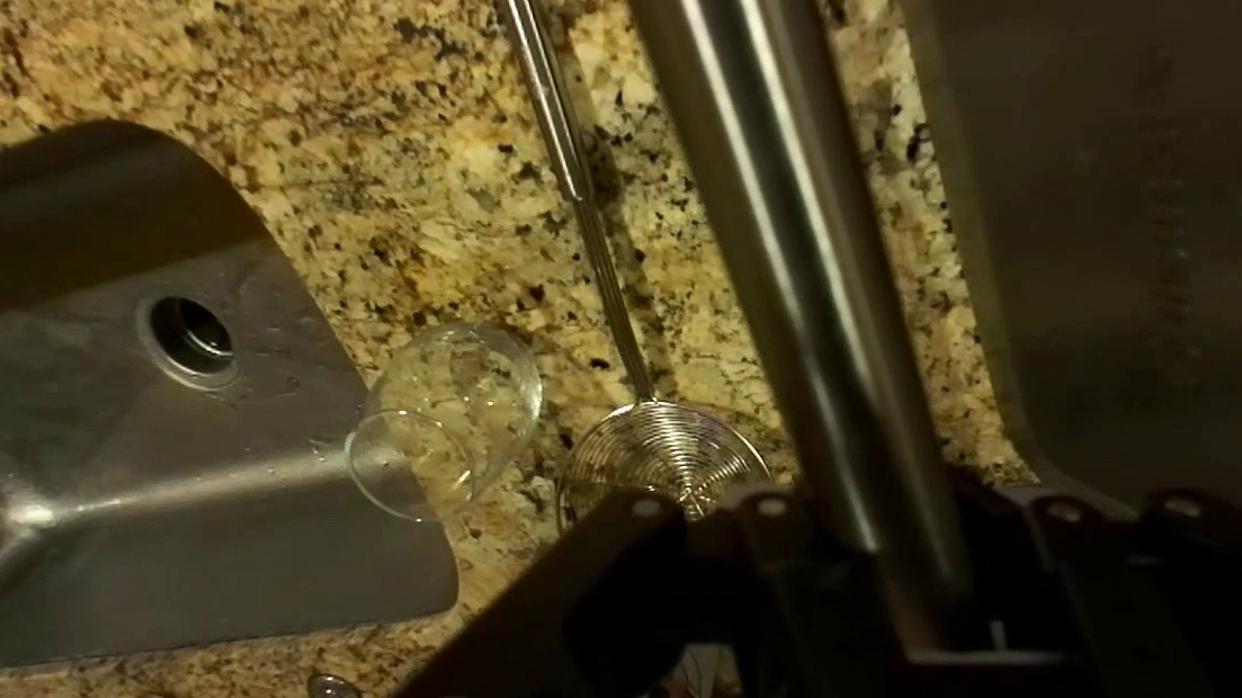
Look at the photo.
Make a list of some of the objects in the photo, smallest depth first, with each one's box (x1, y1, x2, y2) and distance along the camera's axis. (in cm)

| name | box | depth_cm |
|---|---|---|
| metal spider strainer | [504, 0, 769, 529] | 51.7 |
| clear glass | [346, 323, 542, 521] | 51.8 |

